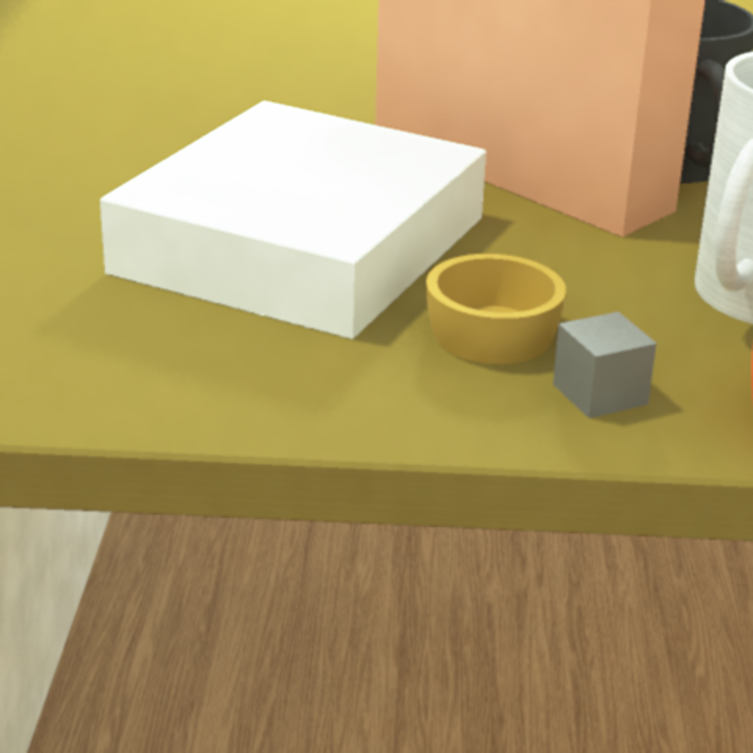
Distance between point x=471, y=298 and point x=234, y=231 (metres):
0.11
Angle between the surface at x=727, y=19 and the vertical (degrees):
0
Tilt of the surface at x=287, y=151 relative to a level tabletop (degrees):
0
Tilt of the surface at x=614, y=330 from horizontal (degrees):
0
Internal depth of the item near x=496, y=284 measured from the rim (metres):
0.02
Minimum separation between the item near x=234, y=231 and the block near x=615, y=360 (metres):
0.09
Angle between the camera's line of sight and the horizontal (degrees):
31
